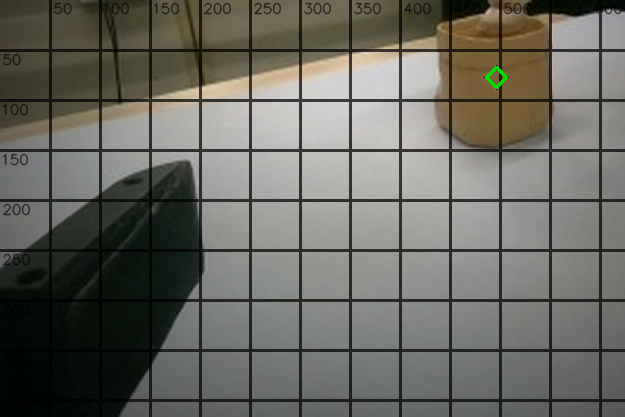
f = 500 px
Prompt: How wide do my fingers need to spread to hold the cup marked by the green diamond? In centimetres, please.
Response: approximately 7.7 centimetres

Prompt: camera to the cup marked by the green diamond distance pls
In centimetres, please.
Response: approximately 32.1 centimetres

